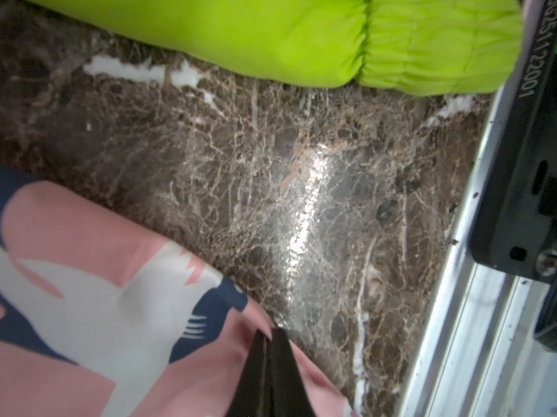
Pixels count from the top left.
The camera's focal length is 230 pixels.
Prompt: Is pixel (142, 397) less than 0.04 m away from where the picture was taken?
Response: Nope

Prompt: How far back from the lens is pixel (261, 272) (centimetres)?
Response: That's 10.1 cm.

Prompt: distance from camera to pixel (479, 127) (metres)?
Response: It's 0.117 m away.

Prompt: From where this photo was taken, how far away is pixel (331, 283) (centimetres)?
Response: Somewhere near 10.9 cm.

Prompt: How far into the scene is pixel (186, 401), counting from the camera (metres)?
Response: It's about 0.094 m away.

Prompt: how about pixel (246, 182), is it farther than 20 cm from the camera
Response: Nope

